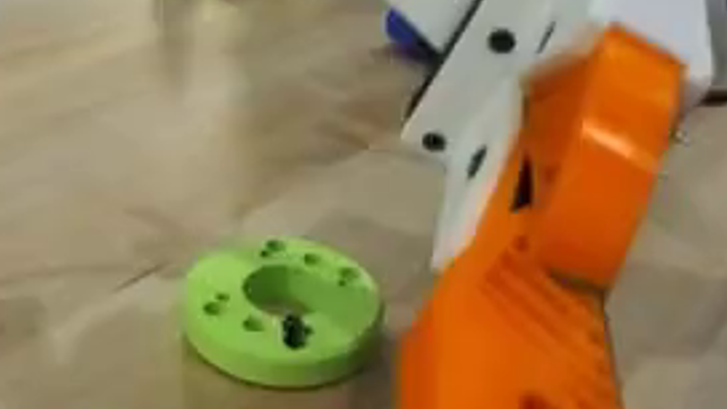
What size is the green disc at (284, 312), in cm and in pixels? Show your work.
Actual size ≈ 8.4 cm
Edges: (185, 312), (380, 312)
Size in the image = 380 - 185 = 195 px
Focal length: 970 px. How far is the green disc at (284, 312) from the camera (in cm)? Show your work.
Depth = focal length · actual size / size in the image = 970 · 8.4 / 195 = 41.8 cm
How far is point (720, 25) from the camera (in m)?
0.263
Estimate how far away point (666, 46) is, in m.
0.221
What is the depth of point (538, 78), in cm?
25.6
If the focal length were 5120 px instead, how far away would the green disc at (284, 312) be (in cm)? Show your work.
Depth = focal length · actual size / size in the image = 5120 · 8.4 / 195 = 220.6 cm
